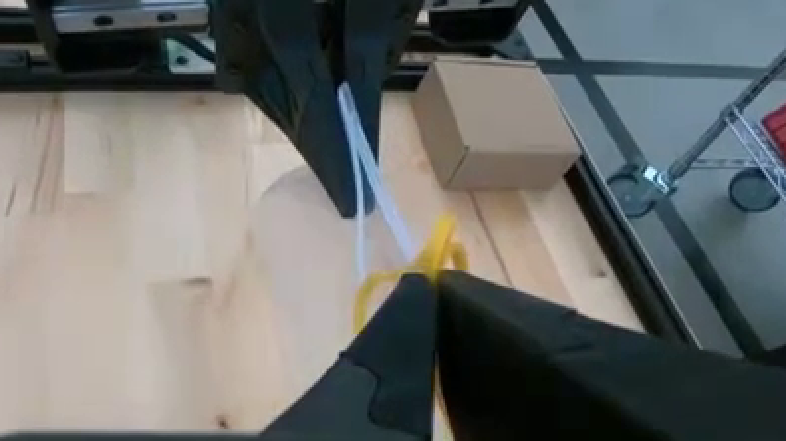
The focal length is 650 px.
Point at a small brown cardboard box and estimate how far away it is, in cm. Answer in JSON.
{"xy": [497, 136], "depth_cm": 50.8}
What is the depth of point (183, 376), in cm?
37.9
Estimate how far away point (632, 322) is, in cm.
49.2
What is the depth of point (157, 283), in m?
0.411
